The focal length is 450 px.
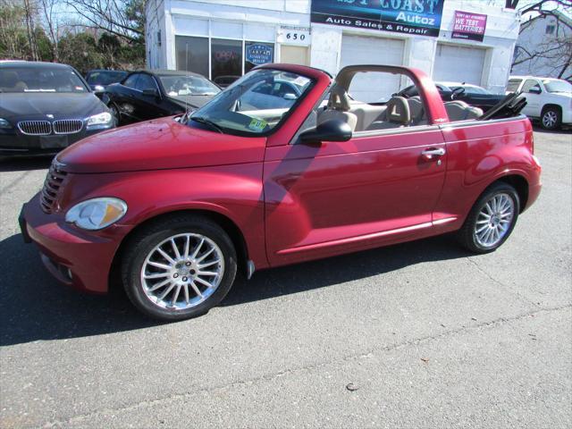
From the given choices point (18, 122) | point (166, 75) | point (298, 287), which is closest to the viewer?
point (298, 287)

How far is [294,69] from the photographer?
12.1 feet

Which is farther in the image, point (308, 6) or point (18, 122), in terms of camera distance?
point (308, 6)

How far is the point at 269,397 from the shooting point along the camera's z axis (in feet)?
7.90

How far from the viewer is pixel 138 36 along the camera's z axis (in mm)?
36406

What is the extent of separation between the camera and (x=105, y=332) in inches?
113

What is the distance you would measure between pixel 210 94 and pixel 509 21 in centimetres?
1850

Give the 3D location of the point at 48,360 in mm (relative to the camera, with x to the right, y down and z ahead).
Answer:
(-1351, 832, 2578)

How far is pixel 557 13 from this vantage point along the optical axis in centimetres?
2969

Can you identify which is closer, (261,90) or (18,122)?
(261,90)

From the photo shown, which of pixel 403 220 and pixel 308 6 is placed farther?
pixel 308 6

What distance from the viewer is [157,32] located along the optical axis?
18.1 meters

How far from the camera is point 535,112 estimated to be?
52.5 feet

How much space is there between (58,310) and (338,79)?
10.5 feet

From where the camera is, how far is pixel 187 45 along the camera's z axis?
52.5 ft

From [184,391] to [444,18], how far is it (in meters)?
21.0

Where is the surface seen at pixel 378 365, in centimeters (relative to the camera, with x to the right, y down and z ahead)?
(56, 91, 273)

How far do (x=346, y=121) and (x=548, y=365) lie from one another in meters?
2.34

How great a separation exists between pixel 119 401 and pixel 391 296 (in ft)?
6.88

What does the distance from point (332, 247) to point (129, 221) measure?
148 cm

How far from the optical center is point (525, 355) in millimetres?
2926

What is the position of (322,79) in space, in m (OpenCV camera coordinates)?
(0.27, -1.00, 3.38)

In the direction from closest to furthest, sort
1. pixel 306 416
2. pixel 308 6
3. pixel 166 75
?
1. pixel 306 416
2. pixel 166 75
3. pixel 308 6
